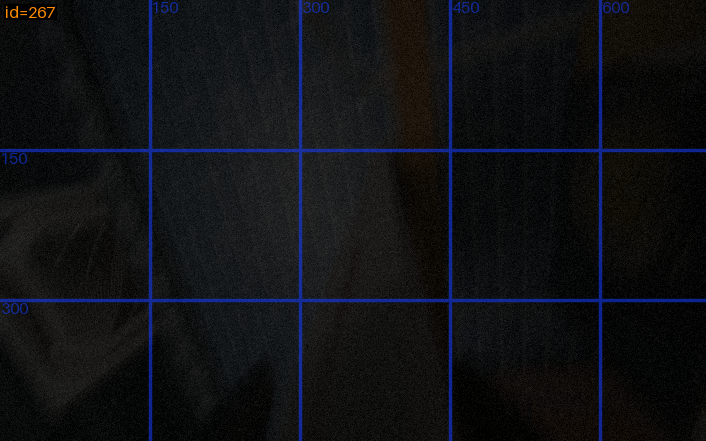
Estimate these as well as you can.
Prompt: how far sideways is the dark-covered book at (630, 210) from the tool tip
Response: 19.2 centimetres to the right.

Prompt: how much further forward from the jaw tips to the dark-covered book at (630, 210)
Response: 10.0 centimetres.

